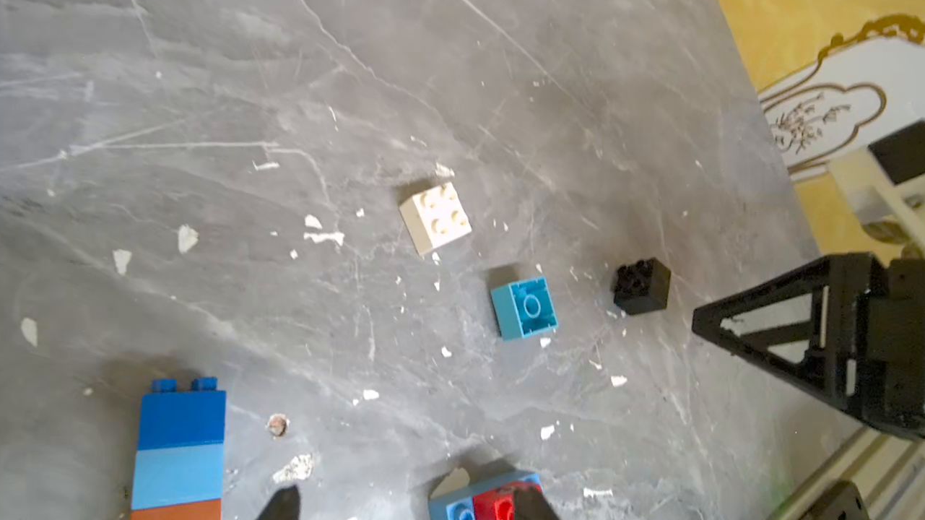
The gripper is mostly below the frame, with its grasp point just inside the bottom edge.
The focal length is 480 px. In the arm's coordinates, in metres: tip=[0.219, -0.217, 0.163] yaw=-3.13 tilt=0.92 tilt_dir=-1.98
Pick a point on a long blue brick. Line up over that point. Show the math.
Long blue brick: pixel (177, 475)
Spot straight below the gripper: (243, 466)
Error right in the image ≈ -0.031 m
Error up in the image ≈ -0.001 m
Image right, in the arm's axes = (cos(yaw), sin(yaw)) = (cos(-3.13), sin(-3.13)) = (-1.000, -0.012)
Image up, in the arm's axes = (-sin(yaw), cos(yaw)) = (0.012, -1.000)
Move = error right × image right + error up × image up = -0.031 × (-1.000, -0.012) + (-0.001) × (0.012, -1.000) = (0.031, 0.001) m
New position = tip + move = (0.219, -0.217) + (0.031, 0.001) = (0.250, -0.216) m
Length of the move = √(0.031² + 0.001²) = 0.031 m
Lined up already (within 0.02 m)? 0.031 ≥ 0.02, so no
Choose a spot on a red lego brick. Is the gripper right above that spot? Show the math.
Red lego brick: pixel (494, 502)
Spot straight below the gripper: (243, 466)
Error right in the image ≈ 0.117 m
Error up in the image ≈ -0.018 m
Image right, in the arm's axes = (cos(yaw), sin(yaw)) = (cos(-3.13), sin(-3.13)) = (-1.000, -0.012)
Image up, in the arm's axes = (-sin(yaw), cos(yaw)) = (0.012, -1.000)
Move = error right × image right + error up × image up = 0.117 × (-1.000, -0.012) + (-0.018) × (0.012, -1.000) = (-0.117, 0.017) m
New position = tip + move = (0.219, -0.217) + (-0.117, 0.017) = (0.102, -0.200) m
Length of the move = √((-0.117)² + 0.017²) = 0.118 m
Lined up (within 0.02 m)? 0.118 ≥ 0.02, so no
